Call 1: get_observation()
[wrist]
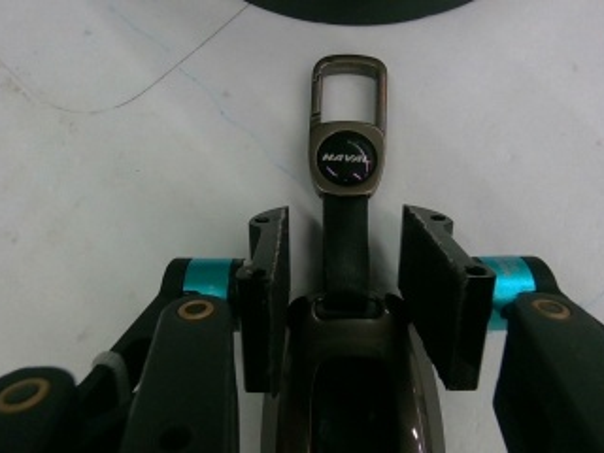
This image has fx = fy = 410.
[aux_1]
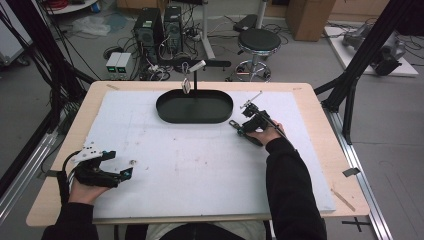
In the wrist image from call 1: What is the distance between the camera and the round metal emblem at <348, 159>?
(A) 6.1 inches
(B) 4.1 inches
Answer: B
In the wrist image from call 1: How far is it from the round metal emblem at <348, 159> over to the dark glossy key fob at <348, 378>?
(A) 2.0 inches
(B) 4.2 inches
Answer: A
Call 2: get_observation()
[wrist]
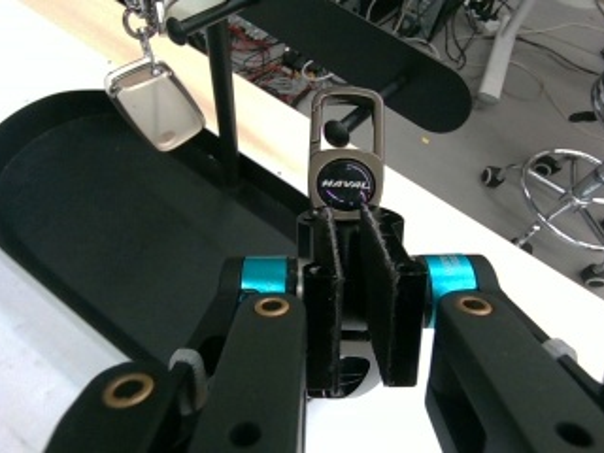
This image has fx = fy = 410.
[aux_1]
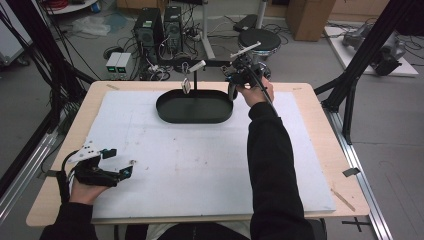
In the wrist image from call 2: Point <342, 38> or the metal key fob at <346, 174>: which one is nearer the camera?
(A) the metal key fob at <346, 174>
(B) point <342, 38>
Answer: A
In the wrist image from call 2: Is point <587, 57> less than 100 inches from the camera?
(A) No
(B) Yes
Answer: B
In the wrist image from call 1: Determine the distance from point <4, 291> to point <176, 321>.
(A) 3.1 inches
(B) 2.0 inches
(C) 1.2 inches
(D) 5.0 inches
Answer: A
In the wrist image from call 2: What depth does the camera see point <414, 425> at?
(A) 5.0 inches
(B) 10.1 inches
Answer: B
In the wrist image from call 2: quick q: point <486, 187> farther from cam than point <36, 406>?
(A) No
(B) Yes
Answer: B
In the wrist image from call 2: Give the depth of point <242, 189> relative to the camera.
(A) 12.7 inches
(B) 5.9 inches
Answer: A
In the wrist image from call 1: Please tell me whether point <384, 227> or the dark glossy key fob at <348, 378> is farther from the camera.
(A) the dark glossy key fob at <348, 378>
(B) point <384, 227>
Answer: B
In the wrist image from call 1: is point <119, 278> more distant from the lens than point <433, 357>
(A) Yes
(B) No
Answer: A
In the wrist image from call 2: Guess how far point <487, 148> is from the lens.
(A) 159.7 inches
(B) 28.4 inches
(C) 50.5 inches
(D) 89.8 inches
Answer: C
